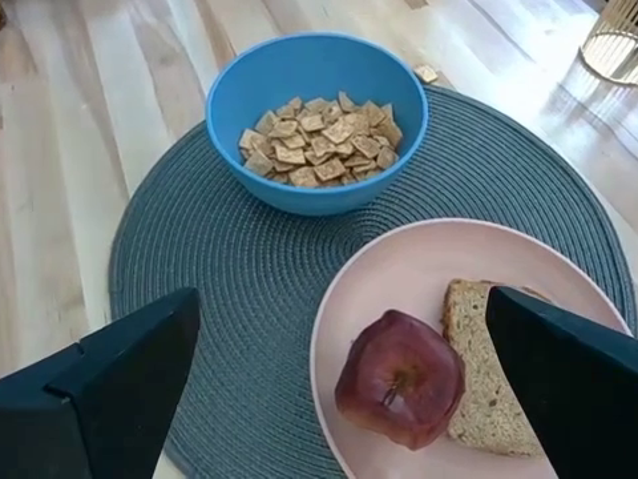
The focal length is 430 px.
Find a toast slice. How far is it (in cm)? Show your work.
Pixel: (491, 426)
Endpoints: (450, 284), (498, 453)
Span in pixels = sqrt((498 - 450)^2 + (453 - 284)^2) = 176 px
True span: about 10.0 cm
Depth = focal length * true span / span in pixels = 430 * 10.0 / 176 = 24.4 cm
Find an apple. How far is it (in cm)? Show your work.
Pixel: (402, 379)
Endpoints: (349, 355), (458, 403)
Span in pixels = sqrt((458 - 349)^2 + (403 - 355)^2) = 119 px
True span: about 5.5 cm
Depth = focal length * true span / span in pixels = 430 * 5.5 / 119 = 19.9 cm
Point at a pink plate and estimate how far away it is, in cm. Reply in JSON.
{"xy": [396, 274], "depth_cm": 29.8}
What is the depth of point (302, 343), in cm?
28.4
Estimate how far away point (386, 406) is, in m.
0.195
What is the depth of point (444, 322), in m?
0.278
